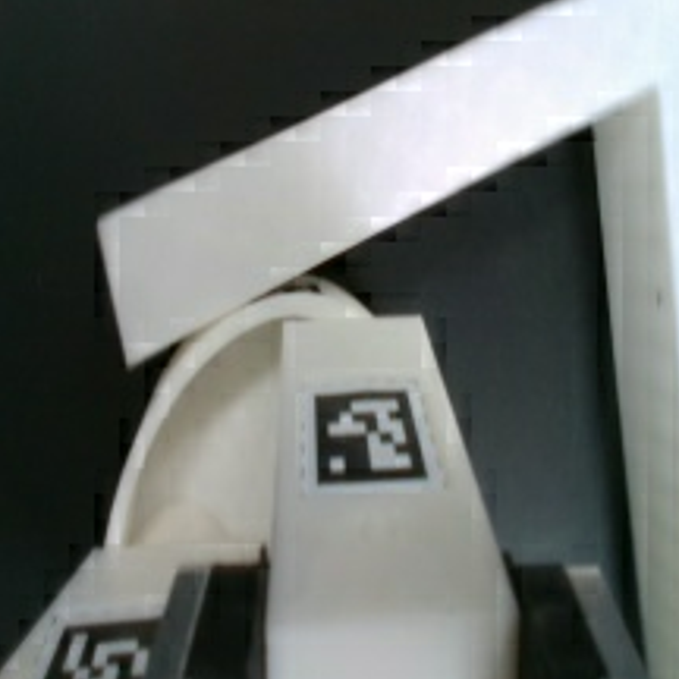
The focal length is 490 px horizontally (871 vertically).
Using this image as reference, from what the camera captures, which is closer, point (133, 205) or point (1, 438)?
point (133, 205)

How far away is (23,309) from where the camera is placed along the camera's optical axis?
14.2cm

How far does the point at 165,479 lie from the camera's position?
135 mm

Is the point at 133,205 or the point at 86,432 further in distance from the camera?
the point at 86,432

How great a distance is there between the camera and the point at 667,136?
147mm

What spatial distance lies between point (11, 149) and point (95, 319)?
3.3cm

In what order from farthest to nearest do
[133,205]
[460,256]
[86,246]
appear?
[460,256] → [86,246] → [133,205]

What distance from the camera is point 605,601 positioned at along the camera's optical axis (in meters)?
0.078

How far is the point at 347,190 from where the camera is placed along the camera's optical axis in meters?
0.129

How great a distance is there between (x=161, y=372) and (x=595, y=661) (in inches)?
4.54

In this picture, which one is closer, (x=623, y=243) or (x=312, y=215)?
(x=312, y=215)

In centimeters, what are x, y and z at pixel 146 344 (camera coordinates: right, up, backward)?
(-4.9, -0.1, -12.7)

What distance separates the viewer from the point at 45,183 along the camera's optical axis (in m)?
0.140

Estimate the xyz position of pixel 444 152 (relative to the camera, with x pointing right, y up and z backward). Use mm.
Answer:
(28, 28, -133)

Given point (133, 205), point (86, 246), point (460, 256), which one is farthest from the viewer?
point (460, 256)

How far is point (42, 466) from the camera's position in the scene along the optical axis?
0.148 metres

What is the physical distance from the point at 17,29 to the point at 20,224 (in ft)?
0.096

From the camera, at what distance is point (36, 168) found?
0.457 ft

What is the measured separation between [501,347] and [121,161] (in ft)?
0.418

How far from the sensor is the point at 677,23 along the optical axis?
0.474 ft

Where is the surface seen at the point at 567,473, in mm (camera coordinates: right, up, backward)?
(86, -28, -186)

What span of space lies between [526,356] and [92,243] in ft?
0.469

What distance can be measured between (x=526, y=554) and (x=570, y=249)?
66mm
